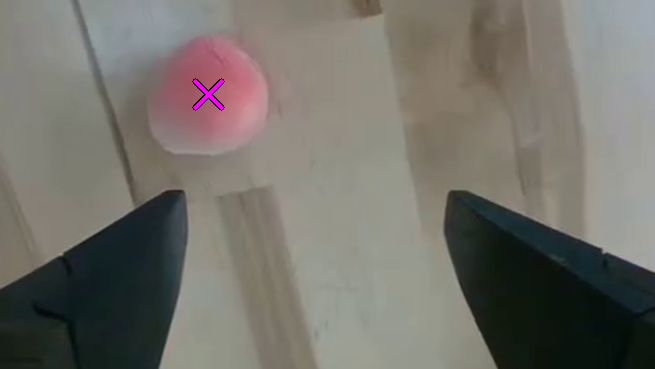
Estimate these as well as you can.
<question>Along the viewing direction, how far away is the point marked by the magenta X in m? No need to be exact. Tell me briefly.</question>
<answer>0.14 metres or so.</answer>
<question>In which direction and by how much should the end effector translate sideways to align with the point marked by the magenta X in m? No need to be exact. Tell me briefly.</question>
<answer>Looks like 0.03 metres left.</answer>
